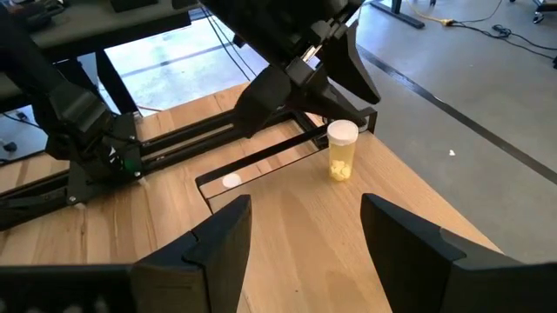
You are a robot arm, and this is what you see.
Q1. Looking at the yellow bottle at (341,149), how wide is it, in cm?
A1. 2.2 cm.

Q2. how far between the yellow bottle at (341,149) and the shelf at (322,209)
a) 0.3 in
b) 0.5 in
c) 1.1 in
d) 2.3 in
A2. d)

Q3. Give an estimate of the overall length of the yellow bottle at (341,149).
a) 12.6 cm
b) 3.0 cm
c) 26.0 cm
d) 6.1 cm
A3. d)

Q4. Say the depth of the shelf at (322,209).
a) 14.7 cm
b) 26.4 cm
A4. b)

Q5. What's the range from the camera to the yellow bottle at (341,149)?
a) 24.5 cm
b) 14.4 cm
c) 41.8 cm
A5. a)

